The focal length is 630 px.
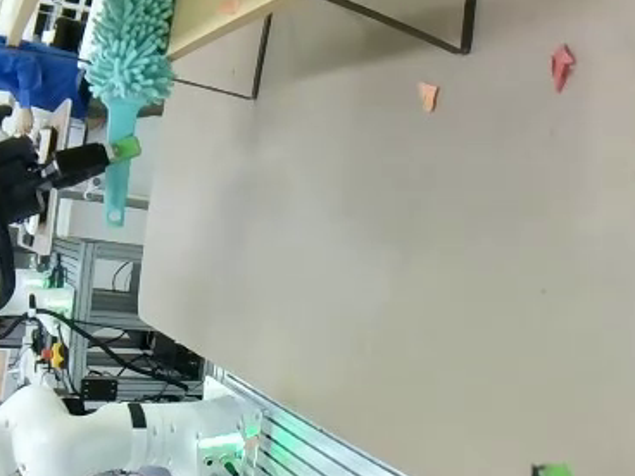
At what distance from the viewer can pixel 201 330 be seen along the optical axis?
0.91m

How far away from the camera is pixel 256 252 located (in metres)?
0.79

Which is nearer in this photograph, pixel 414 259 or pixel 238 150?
pixel 414 259

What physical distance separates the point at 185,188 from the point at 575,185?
0.74 meters

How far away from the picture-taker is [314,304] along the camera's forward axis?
663mm

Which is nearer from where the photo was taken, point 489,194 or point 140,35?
point 489,194

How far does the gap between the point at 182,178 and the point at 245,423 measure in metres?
0.44

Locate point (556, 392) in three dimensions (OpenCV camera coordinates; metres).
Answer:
(0.165, 0.103, 0.396)

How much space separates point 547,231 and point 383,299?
18.7cm

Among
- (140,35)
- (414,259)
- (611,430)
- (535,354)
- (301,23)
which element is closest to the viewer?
(611,430)

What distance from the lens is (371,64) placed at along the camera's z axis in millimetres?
629

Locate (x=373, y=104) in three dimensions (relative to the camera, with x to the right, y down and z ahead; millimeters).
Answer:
(56, -136, 619)

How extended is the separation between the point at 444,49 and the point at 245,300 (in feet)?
1.40

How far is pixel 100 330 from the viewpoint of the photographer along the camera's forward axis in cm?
253.1

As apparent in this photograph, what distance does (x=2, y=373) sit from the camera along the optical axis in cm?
288.6

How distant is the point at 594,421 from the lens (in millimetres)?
367

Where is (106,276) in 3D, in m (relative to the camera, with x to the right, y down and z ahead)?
(-0.981, 0.165, 2.764)

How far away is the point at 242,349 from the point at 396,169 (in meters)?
0.34

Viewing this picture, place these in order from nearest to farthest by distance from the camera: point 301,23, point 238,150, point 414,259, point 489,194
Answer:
point 489,194 < point 414,259 < point 301,23 < point 238,150

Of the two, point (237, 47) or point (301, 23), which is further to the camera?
point (237, 47)

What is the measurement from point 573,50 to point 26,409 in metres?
0.88

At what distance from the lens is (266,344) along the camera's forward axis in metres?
0.74

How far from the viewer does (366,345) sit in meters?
0.58
